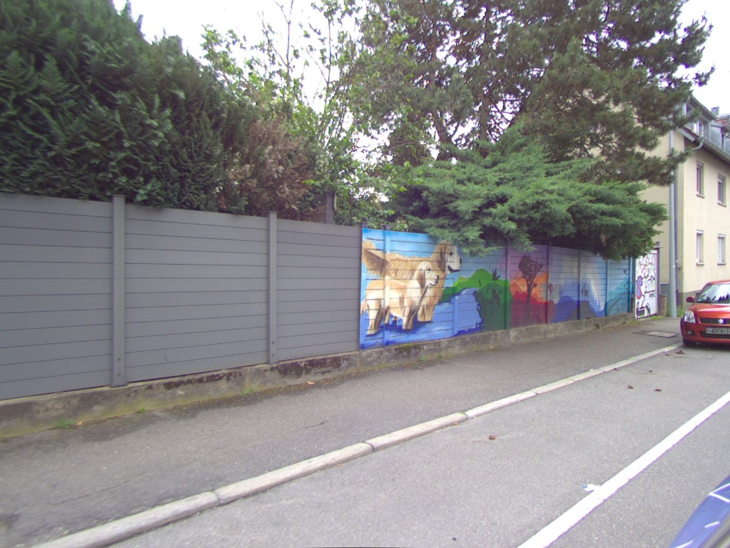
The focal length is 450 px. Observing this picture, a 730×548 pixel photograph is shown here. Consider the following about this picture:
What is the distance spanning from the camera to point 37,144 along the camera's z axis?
13.2ft

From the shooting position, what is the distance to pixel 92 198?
4725mm

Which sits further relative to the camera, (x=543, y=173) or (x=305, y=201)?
(x=543, y=173)

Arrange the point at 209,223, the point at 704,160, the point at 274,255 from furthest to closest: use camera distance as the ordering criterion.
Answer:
the point at 704,160, the point at 274,255, the point at 209,223

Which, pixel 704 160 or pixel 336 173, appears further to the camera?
pixel 704 160

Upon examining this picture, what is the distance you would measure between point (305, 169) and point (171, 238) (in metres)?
2.59

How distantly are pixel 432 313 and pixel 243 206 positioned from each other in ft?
12.4

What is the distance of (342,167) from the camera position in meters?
7.60

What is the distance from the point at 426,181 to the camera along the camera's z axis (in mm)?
8231

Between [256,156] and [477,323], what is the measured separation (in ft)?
17.5

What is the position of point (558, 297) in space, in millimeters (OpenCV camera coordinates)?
(4733, 555, 11146)

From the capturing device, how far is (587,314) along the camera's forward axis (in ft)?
40.0

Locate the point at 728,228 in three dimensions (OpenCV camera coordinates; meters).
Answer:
(18.14, -2.19, 22.78)

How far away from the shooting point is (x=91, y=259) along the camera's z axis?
176 inches

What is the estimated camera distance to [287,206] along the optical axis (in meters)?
6.11

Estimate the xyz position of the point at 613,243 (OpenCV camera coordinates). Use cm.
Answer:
(598, -71, 1095)

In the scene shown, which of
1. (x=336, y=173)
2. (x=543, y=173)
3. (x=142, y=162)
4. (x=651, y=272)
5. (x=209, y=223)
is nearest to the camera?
(x=142, y=162)

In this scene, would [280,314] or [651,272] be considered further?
[651,272]

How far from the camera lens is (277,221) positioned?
582 cm

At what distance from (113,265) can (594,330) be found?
11173mm

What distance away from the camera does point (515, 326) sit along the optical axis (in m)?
9.67

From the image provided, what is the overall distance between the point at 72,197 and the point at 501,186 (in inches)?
258

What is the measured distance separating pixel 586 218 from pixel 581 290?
141 inches
